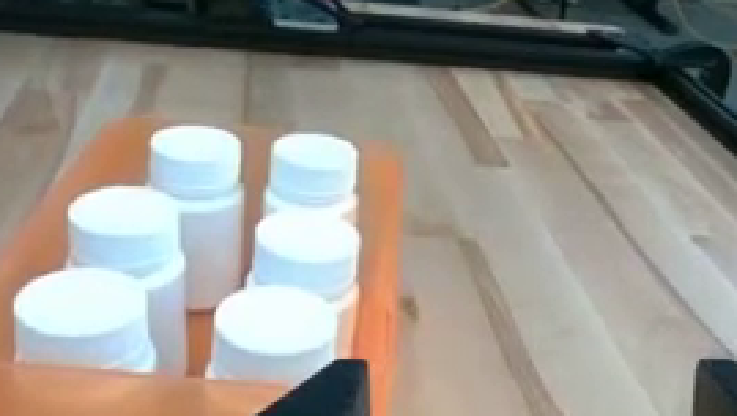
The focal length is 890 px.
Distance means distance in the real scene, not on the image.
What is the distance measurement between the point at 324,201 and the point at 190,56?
1.265 ft

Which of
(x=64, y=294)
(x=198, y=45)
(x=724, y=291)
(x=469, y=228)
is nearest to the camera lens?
(x=64, y=294)

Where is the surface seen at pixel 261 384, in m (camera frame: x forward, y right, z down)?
(0.237, -0.028, 0.047)

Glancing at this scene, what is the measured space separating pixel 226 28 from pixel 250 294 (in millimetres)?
483

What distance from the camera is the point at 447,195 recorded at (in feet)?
1.705

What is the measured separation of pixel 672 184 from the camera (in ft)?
1.873

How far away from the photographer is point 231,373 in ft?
0.824

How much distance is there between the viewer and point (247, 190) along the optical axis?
0.402 m

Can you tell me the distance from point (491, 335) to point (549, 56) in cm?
42.2

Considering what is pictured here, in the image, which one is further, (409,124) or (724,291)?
(409,124)

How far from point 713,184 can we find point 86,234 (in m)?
0.429

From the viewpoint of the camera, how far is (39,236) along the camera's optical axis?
308mm

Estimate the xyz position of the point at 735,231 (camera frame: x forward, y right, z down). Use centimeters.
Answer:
(51.6, 22.2, 1.4)

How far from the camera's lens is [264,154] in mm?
407

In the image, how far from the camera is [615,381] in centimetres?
36.9

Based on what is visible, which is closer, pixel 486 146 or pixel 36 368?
pixel 36 368

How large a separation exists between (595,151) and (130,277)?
1.346 feet

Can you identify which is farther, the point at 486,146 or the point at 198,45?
the point at 198,45

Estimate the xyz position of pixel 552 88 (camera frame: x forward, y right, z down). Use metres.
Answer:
(0.720, 0.150, -0.097)

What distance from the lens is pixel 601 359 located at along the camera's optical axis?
0.383 m

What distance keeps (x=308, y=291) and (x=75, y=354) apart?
0.071 metres

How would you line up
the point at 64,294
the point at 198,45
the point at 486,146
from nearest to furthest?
the point at 64,294 < the point at 486,146 < the point at 198,45

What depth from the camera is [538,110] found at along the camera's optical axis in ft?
2.196
